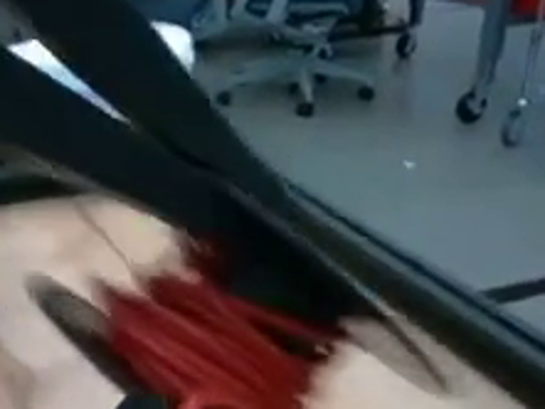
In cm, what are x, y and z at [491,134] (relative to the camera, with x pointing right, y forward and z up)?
(78.0, 324.0, 24.8)

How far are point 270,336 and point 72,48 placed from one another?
55 mm

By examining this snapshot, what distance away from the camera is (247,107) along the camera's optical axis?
352.8 cm

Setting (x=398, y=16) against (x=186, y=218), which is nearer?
(x=186, y=218)

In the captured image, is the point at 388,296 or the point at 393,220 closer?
the point at 388,296

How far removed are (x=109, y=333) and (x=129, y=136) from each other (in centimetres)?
3.4

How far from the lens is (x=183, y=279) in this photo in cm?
13.0

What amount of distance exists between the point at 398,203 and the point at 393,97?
1264mm

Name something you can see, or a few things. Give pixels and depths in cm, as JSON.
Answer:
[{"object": "spool", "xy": [228, 346], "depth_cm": 12.7}]

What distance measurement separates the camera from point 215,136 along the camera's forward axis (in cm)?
12.2

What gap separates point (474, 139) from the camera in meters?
3.17

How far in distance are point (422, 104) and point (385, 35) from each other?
2.556ft

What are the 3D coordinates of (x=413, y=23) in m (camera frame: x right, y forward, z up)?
(0.643, 4.224, 0.866)

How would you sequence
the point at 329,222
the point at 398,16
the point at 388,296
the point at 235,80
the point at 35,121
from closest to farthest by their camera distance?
the point at 35,121, the point at 388,296, the point at 329,222, the point at 235,80, the point at 398,16

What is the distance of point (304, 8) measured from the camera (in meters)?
3.51

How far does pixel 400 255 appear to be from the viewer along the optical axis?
1.319ft

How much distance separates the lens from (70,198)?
50.4 cm

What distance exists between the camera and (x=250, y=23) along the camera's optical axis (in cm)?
342.6
